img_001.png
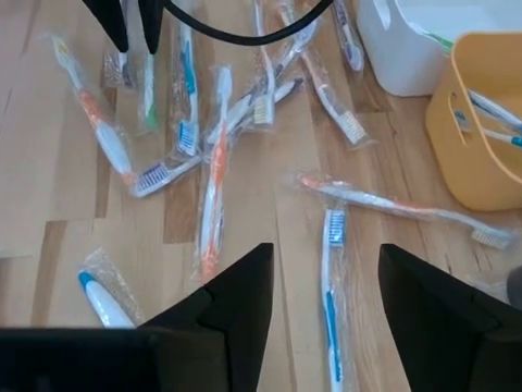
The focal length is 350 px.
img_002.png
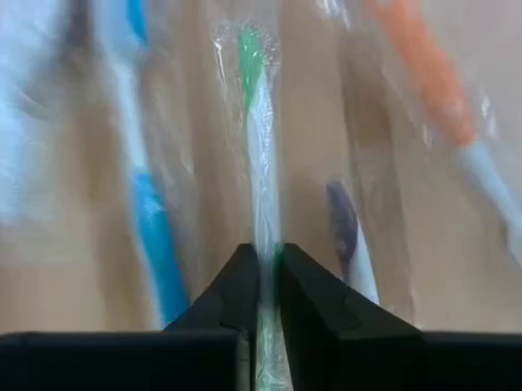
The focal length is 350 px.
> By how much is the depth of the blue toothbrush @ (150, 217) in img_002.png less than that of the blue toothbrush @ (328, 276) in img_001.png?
16.0 centimetres
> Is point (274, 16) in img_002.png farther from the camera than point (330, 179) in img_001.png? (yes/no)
no
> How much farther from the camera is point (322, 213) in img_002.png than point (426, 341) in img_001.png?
4.7 centimetres
